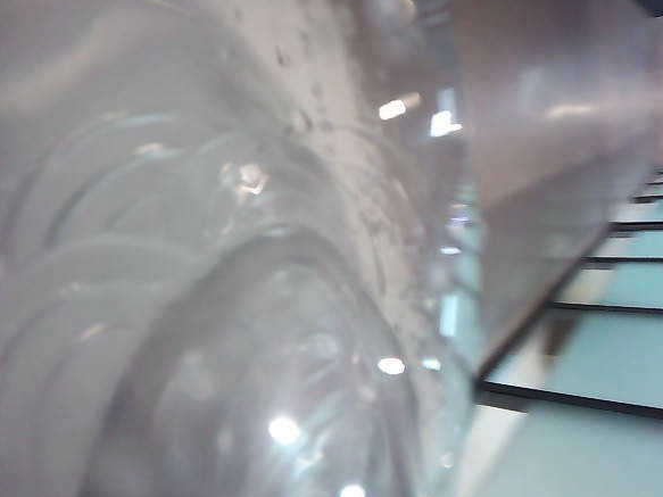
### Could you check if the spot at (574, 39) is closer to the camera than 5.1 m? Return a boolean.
True

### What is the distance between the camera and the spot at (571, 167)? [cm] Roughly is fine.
Approx. 319 cm.

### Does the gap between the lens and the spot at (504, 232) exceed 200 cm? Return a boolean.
True

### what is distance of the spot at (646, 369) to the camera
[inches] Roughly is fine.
Approx. 82 in.

